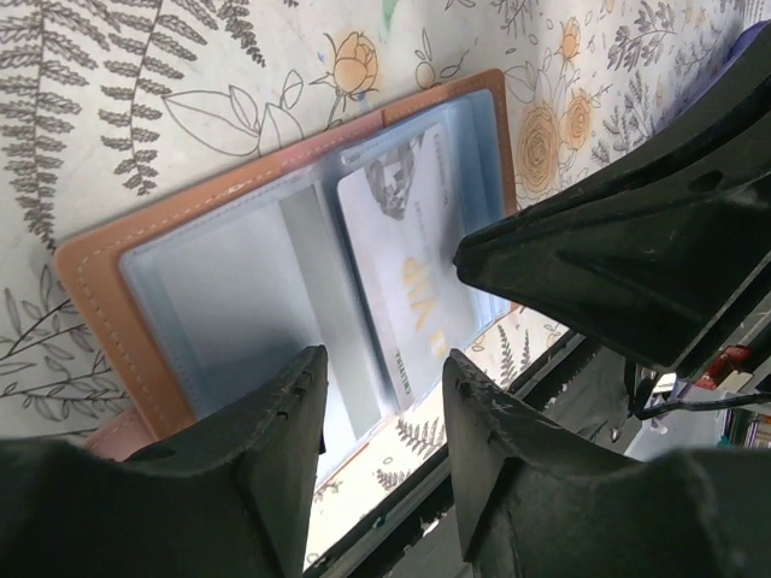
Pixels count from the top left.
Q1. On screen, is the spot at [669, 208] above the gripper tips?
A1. yes

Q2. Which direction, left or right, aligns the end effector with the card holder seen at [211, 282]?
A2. left

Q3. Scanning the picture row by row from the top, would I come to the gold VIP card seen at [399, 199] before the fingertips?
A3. yes

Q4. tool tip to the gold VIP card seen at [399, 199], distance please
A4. 53 mm

